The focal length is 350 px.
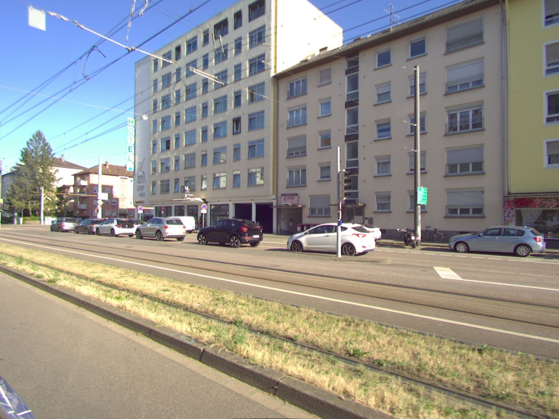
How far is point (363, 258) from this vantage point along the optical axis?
1549 cm

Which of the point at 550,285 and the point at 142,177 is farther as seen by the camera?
the point at 142,177

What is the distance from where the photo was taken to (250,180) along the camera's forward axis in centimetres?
3573

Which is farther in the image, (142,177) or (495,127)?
(142,177)

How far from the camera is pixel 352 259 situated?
14.0 meters

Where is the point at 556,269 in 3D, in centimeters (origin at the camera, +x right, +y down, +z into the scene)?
(998, 208, 1277)

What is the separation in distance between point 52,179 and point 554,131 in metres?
86.1

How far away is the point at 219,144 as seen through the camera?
3901 centimetres

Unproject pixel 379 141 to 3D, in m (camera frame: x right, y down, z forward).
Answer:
(7.74, -5.08, 27.13)

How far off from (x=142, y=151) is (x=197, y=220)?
1676cm

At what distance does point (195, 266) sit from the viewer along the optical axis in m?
11.4

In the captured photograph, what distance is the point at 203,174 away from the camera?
40836mm

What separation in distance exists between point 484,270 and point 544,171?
12.8 metres

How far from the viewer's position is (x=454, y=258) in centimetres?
1601

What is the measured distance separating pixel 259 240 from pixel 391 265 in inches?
330

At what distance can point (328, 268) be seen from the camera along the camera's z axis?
441 inches

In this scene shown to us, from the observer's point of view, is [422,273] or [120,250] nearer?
[422,273]

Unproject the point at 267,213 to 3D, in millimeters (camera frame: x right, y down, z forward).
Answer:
(-1515, 537, 42552)

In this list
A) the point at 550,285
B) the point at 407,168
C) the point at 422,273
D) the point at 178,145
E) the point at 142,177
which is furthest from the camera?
the point at 142,177

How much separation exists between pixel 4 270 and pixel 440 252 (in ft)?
63.8

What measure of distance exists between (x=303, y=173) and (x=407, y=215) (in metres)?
10.6

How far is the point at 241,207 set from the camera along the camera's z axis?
1551 inches

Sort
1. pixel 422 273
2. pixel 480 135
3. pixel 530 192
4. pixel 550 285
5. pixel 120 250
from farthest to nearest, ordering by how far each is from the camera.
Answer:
1. pixel 480 135
2. pixel 530 192
3. pixel 120 250
4. pixel 422 273
5. pixel 550 285
